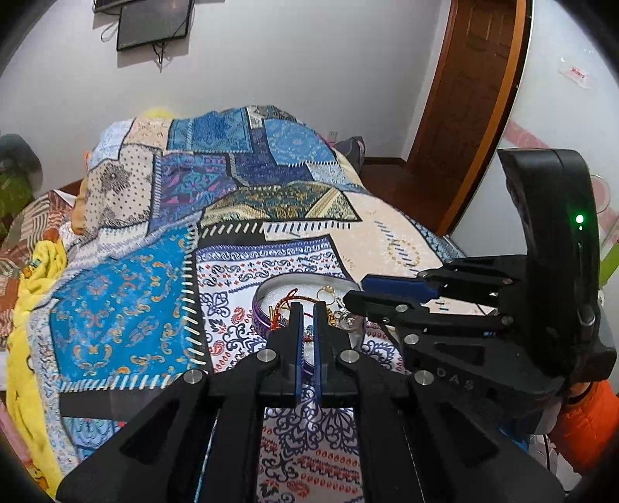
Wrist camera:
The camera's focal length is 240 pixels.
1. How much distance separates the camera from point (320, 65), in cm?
Approximately 119.9cm.
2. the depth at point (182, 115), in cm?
It's 107.4cm away.
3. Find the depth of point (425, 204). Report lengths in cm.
Around 175.6cm.
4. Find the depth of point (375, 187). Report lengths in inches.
69.4in.
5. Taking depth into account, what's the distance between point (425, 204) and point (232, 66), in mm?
That's roughly 1711mm.
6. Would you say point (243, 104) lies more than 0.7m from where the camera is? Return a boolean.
true
